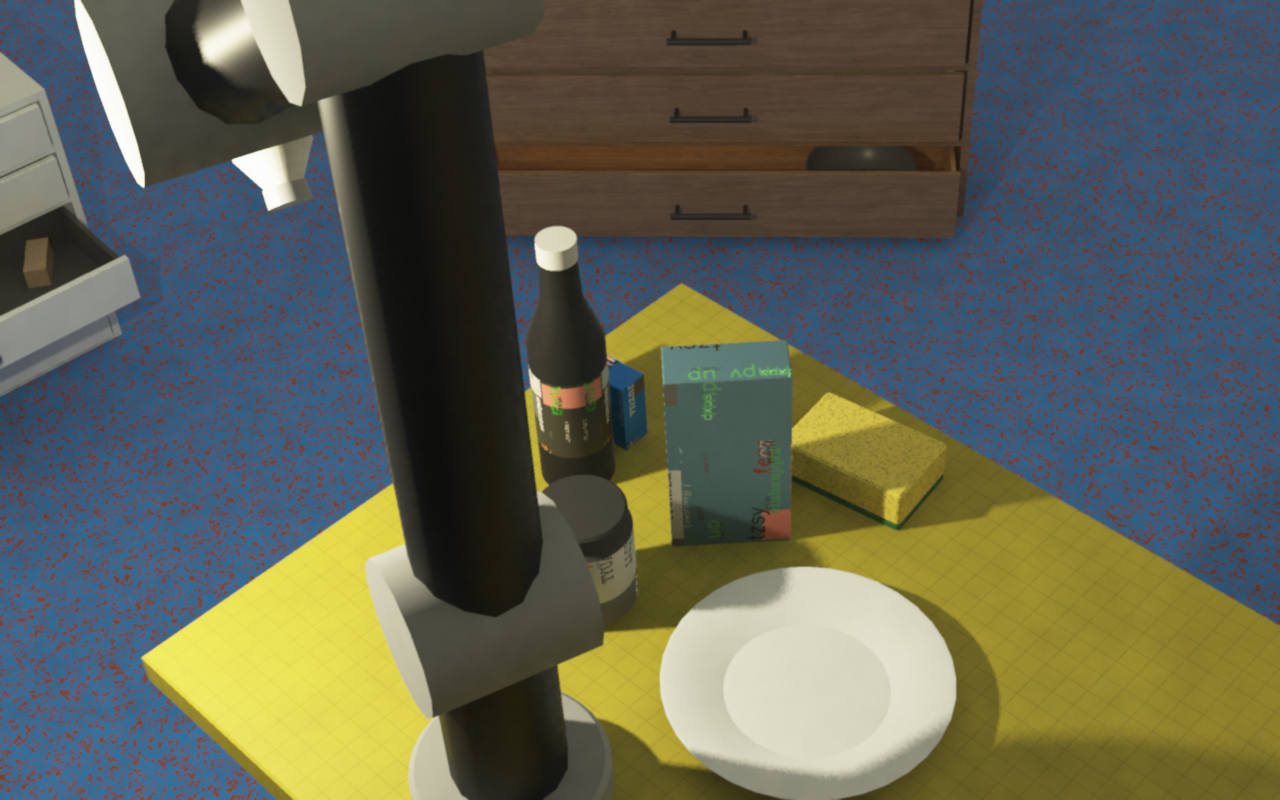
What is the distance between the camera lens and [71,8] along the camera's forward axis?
389.4cm

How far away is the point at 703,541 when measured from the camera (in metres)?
1.392

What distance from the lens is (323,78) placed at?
2.547 feet

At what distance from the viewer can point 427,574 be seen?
3.413 feet

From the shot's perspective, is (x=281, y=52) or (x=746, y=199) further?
(x=746, y=199)

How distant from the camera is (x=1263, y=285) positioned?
9.959ft

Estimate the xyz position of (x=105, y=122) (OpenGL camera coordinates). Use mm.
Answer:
(-1045, 542, -3564)

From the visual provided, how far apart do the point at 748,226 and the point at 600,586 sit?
6.284 feet

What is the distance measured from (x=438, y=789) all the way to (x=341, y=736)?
11.2 centimetres

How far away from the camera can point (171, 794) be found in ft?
7.833

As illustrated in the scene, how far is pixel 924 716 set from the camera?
4.103ft

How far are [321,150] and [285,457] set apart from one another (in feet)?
2.735

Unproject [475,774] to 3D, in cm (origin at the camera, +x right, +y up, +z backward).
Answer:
(-10.5, -23.9, -116.2)

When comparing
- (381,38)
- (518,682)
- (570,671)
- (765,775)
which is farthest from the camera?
(570,671)

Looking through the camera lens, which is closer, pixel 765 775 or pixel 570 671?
pixel 765 775

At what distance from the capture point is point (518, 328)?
3047 millimetres

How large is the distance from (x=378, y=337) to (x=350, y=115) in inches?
5.44
